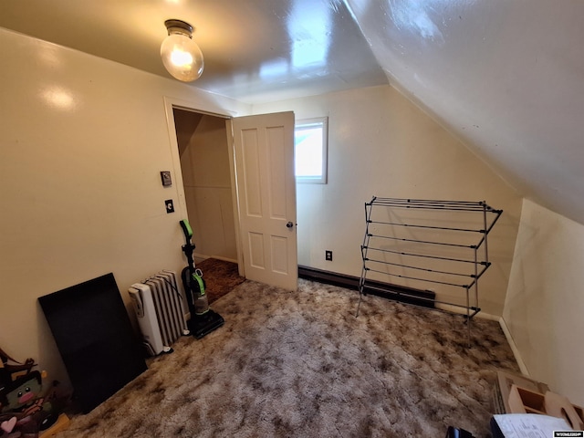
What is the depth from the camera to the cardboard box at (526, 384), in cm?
131.6
